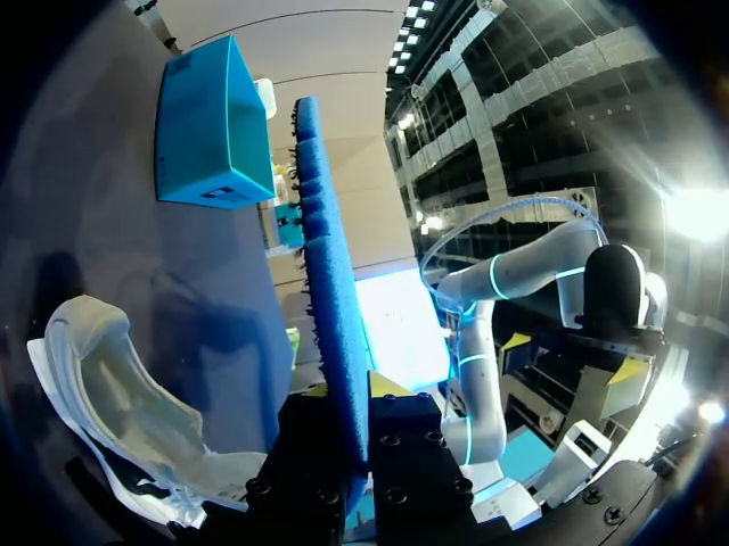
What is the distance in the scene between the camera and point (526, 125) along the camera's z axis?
2943 mm

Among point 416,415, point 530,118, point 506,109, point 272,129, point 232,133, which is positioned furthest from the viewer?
point 506,109

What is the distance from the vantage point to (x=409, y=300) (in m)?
2.10

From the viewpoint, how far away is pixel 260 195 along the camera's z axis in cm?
52.1

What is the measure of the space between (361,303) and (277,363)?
1.36 metres

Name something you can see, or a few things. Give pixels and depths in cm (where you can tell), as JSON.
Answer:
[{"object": "insole", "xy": [325, 283], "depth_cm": 5.5}, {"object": "shoe", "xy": [115, 410]}]

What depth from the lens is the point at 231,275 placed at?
0.55 m

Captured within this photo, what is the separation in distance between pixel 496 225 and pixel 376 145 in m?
3.62

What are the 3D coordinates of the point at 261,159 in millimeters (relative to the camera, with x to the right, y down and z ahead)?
(-290, -342, 590)

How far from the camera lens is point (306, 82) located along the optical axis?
5.571ft

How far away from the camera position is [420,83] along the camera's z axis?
15.308 feet

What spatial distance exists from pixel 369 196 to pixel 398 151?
4.92m

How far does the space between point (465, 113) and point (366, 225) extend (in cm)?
416.0

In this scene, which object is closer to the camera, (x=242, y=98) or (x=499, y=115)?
(x=242, y=98)

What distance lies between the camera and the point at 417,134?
5715 mm

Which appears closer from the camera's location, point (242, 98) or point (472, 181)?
point (242, 98)

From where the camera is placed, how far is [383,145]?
2480 millimetres

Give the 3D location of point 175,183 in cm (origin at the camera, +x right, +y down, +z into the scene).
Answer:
(-27.9, -14.3, 26.0)
